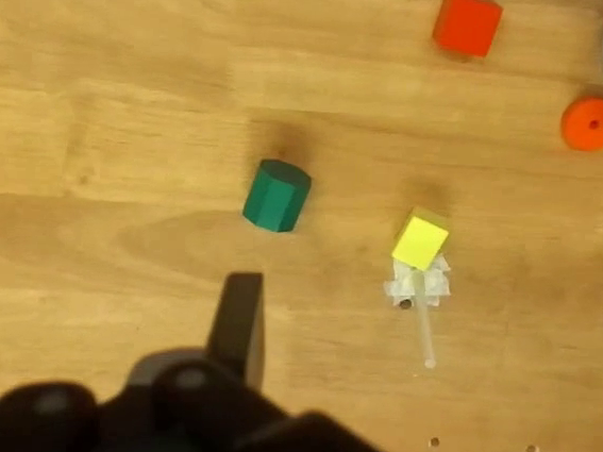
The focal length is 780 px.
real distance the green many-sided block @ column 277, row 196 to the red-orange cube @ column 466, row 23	164 mm
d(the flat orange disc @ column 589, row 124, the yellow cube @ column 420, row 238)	138 mm
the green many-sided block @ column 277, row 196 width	37 mm
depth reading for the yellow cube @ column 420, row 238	538 mm
